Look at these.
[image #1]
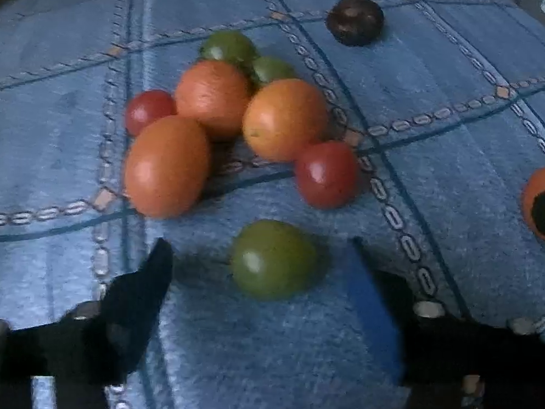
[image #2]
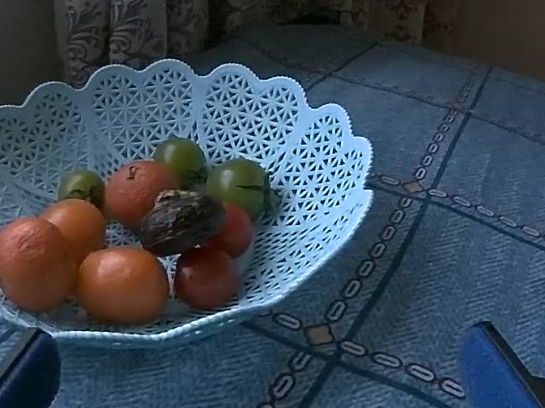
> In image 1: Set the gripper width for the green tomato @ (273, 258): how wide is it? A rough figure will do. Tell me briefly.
The real width of the green tomato @ (273, 258) is roughly 3 cm.
